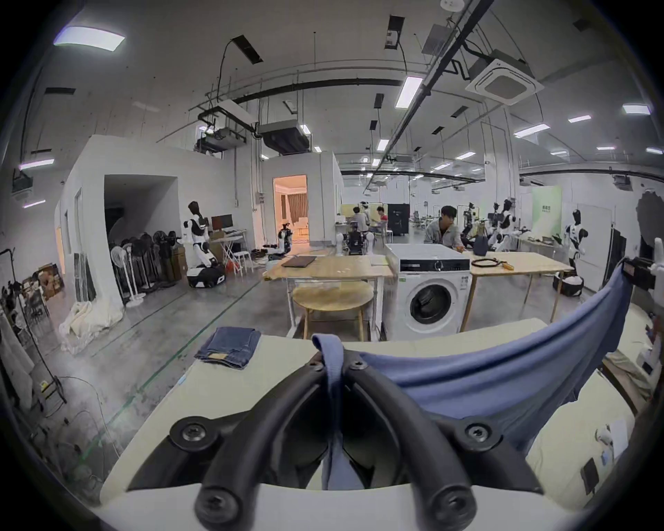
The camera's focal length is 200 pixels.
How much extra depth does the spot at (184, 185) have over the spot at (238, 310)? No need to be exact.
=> Approximately 4 ft.
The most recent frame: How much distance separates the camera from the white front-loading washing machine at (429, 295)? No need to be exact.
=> 4 ft or so.
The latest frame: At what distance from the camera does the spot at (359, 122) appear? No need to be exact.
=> Maybe 23 ft.
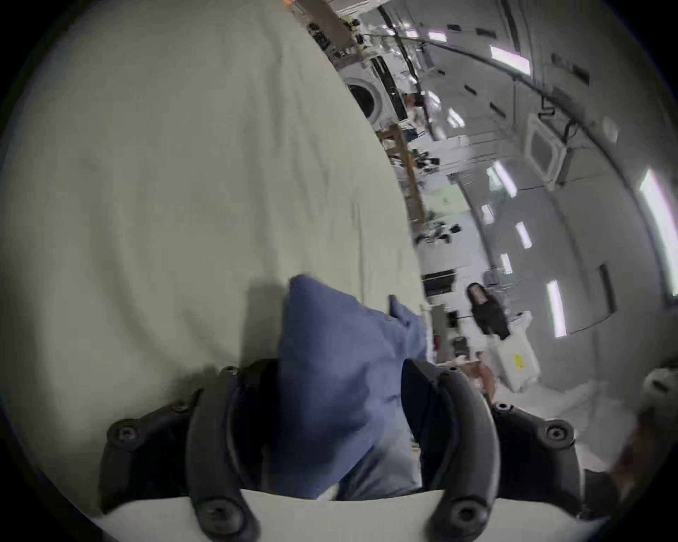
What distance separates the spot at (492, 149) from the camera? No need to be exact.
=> It's 16 ft away.
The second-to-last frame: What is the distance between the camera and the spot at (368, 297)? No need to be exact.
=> The depth is 6 ft.
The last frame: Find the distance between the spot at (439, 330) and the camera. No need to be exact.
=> The depth is 12 ft.
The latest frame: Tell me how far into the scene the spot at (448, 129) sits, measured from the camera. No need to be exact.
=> The spot at (448, 129) sits about 18 ft away.
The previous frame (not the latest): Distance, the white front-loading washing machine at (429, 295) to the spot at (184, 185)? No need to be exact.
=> Roughly 17 ft.
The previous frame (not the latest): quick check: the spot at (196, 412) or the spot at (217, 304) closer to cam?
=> The spot at (196, 412) is nearer.
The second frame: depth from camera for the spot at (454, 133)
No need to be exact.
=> Looks like 18 ft.
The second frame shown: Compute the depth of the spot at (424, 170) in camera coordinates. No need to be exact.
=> About 13 ft from the camera.
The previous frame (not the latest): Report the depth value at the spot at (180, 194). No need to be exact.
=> Around 11 ft.
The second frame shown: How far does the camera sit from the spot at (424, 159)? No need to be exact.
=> The spot at (424, 159) sits about 13 ft away.
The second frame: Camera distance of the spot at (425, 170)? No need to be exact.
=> The camera is 13 ft from the spot at (425, 170).
